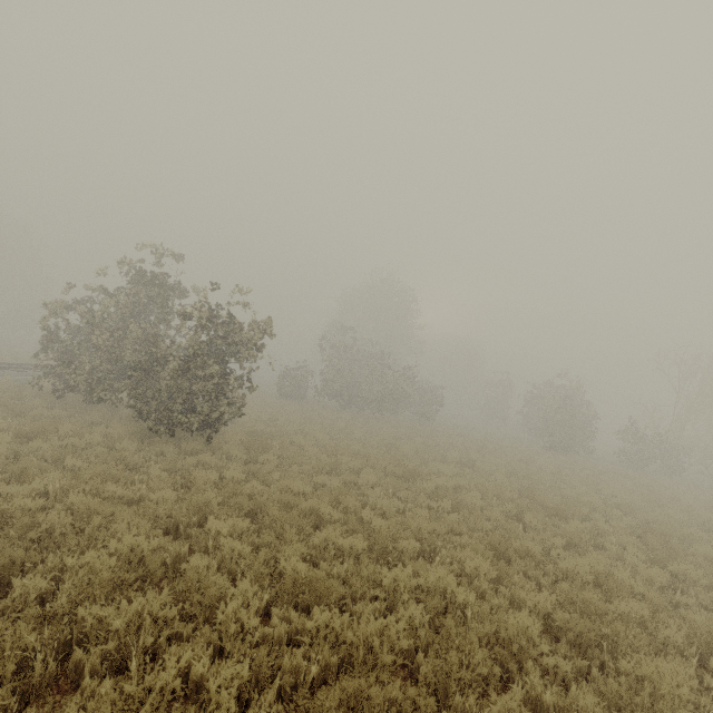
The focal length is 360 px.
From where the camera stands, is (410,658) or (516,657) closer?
(410,658)

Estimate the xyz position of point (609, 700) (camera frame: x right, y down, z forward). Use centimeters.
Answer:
(307, 416, 431)

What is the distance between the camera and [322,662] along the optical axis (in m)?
4.20

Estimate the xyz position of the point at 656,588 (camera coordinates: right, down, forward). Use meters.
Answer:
(6.63, 5.13, 7.88)

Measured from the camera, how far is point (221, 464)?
34.7ft

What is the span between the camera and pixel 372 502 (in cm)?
993

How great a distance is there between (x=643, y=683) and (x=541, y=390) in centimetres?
3293

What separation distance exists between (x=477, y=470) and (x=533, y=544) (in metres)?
8.40

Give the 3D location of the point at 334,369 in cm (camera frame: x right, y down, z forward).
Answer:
(-189, 112, 3109)

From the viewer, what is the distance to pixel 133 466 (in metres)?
9.53

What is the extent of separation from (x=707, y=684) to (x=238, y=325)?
38.9 feet

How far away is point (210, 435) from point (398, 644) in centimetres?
861

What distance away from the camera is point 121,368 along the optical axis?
1382 centimetres

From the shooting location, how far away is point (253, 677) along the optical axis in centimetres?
369

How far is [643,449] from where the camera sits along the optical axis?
26.4 metres

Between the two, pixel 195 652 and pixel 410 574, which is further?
pixel 410 574

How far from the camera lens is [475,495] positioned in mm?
12008

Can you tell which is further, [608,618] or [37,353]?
[37,353]

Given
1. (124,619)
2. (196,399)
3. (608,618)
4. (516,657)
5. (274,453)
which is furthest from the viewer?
(274,453)

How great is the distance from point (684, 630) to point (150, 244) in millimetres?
19003

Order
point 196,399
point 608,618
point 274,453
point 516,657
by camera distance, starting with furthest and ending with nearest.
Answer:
point 274,453 → point 196,399 → point 608,618 → point 516,657
